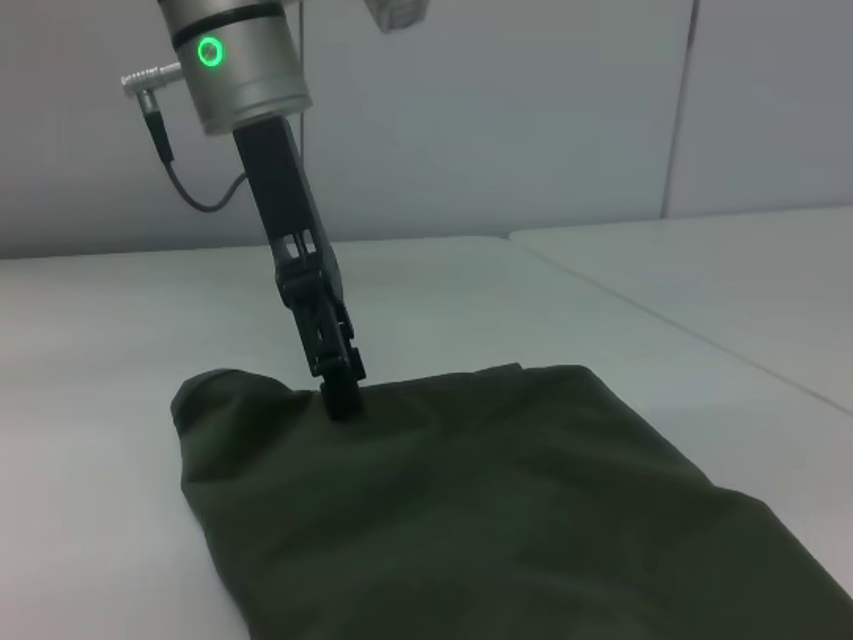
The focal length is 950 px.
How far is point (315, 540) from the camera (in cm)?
40.5
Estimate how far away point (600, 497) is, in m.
0.452
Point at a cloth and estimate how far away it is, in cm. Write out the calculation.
Position in the image: (494, 549)
Opposite edges: (208, 544), (798, 544)
Size in pixels = 798 - 208 = 590 px
Actual size ≈ 24.6 cm
Depth = focal length × actual size / size in pixels = 950 × 24.6 / 590 = 39.6 cm
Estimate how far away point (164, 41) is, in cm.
76.4
